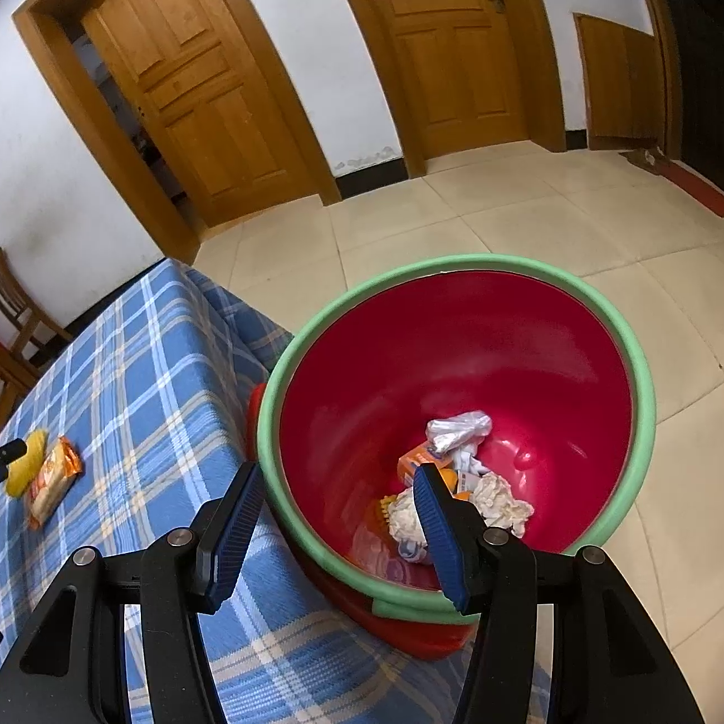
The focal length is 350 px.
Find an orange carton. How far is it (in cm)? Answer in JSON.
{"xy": [425, 453], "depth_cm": 38.4}
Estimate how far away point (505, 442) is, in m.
0.380
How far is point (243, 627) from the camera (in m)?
0.119
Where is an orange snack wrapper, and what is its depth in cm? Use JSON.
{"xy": [63, 463], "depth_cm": 20.6}
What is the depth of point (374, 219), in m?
1.320
